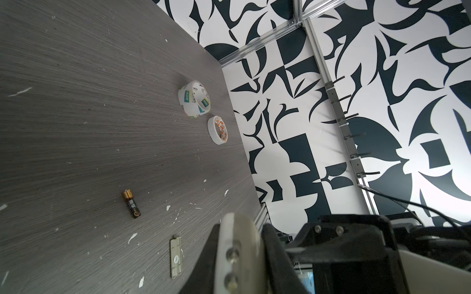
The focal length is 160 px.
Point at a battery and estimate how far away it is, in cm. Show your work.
Location: (126, 194)
Endpoints: (125, 190), (137, 217)
Size in the image = √((137 − 125)² + (217 − 190)²) = 30 px
Real size ≈ 4.3 cm
Depth = focal length × real size ÷ size in the image = 160 × 4.3 ÷ 30 = 22.9 cm
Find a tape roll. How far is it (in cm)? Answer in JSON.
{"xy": [195, 108], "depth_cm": 43.9}
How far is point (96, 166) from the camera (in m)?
0.228
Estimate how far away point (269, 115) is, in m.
0.829
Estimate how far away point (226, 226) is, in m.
0.071
